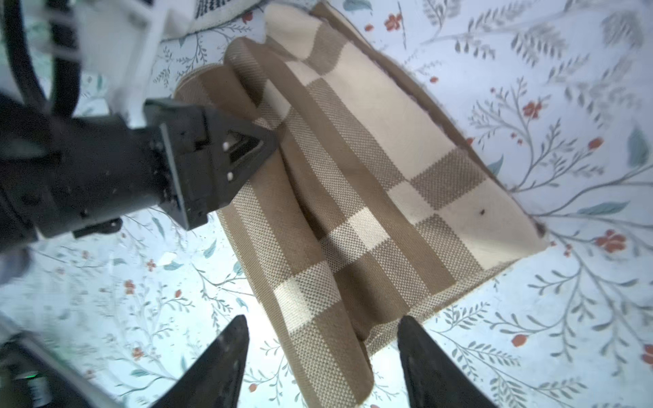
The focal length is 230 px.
Q1. Determine if the end effector, advanced 46 mm along its pointing direction, would still be short of the brown cloth at x=370, y=224. True or false?
A1. true

Q2. Lateral shift needed to align the end effector with the brown cloth at x=370, y=224 in millimetres?
A2. right 40

